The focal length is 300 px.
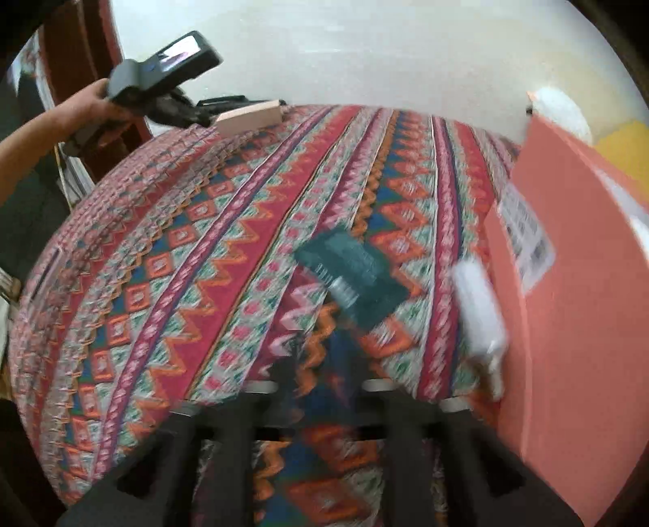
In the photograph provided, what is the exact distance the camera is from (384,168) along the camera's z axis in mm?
307

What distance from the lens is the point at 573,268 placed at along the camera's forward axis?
111 millimetres

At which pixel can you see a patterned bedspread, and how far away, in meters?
(227, 260), 0.244 meters

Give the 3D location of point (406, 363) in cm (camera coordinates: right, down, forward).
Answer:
(4.8, 5.2, 17.9)

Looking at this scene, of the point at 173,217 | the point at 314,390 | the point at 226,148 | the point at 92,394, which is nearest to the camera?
the point at 314,390

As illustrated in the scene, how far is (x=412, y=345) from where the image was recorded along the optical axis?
0.187 metres

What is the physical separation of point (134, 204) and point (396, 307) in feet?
1.147

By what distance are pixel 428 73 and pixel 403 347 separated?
1.845 ft

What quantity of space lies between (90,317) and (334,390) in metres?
0.252

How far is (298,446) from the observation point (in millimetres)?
127

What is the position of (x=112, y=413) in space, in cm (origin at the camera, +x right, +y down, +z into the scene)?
(-16.8, 10.1, 16.5)

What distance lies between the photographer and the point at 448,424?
0.199 ft

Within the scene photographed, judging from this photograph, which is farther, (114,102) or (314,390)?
(114,102)

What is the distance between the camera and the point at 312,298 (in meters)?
0.214

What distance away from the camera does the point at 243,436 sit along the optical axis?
0.058 m

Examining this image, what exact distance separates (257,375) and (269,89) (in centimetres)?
67.2

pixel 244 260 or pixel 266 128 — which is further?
pixel 266 128

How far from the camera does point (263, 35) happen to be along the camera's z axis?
472 mm
